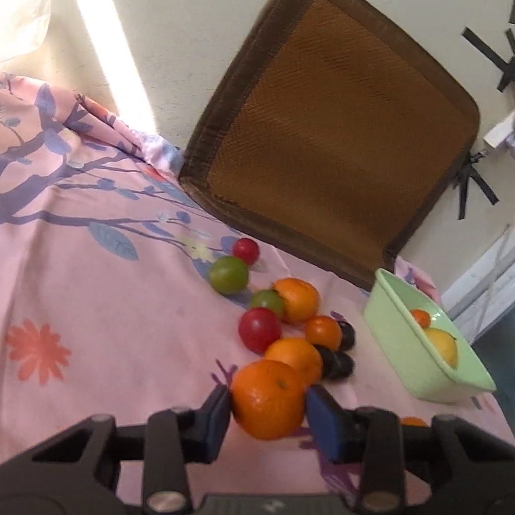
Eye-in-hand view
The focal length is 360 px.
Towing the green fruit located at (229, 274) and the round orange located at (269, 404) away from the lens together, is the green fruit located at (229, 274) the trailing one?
No.

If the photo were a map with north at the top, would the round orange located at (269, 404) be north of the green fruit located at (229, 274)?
No.

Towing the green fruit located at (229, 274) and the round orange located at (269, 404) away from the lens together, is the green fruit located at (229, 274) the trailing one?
No.

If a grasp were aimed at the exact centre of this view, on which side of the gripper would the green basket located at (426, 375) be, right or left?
Right.

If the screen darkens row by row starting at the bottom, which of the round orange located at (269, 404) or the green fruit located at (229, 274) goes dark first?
The round orange.

